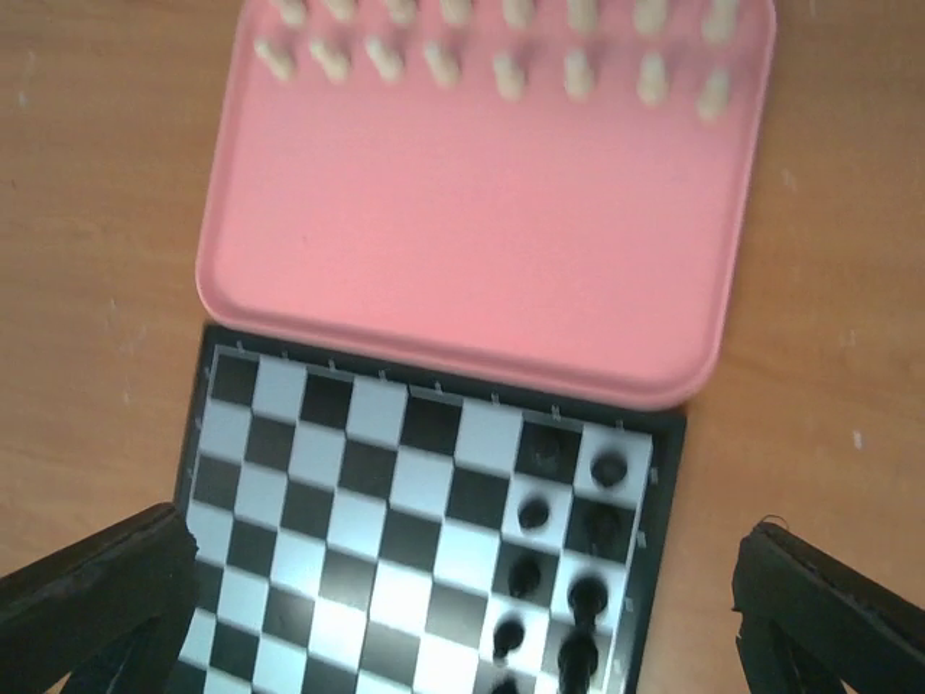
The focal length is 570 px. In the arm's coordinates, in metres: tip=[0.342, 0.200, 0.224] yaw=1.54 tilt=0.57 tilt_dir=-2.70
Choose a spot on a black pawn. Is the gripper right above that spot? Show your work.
Black pawn: pixel (609, 469)
Where the gripper would land: (580, 434)
Offset right in the image ≈ 0.014 m
Offset up in the image ≈ -0.017 m
Image right, in the arm's axes = (cos(yaw), sin(yaw)) = (cos(1.54), sin(1.54)) = (0.031, 1.000)
Image up, in the arm's axes = (-sin(yaw), cos(yaw)) = (-1.000, 0.031)
Move = offset right × image right + offset up × image up = 0.014 × (0.031, 1.000) + (-0.017) × (-1.000, 0.031) = (0.017, 0.013) m
New position = tip + move = (0.342, 0.200) + (0.017, 0.013) = (0.359, 0.213) m
Distance to move = √(0.017² + 0.013²) = 0.021 m
Lined up (within 0.02 m)? 0.021 ≥ 0.02, so no
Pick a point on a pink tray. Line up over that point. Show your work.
Pink tray: pixel (541, 242)
Where the gripper would land: (580, 434)
Offset right in the image ≈ -0.022 m
Offset up in the image ≈ 0.101 m
Image right, in the arm's axes = (cos(yaw), sin(yaw)) = (cos(1.54), sin(1.54)) = (0.031, 1.000)
Image up, in the arm's axes = (-sin(yaw), cos(yaw)) = (-1.000, 0.031)
Move = offset right × image right + offset up × image up = -0.022 × (0.031, 1.000) + 0.101 × (-1.000, 0.031) = (-0.102, -0.019) m
New position = tip + move = (0.342, 0.200) + (-0.102, -0.019) = (0.240, 0.181) m
Distance to move = √((-0.102)² + (-0.019)²) = 0.104 m
Lined up already (within 0.02 m)? 0.104 ≥ 0.02, so no
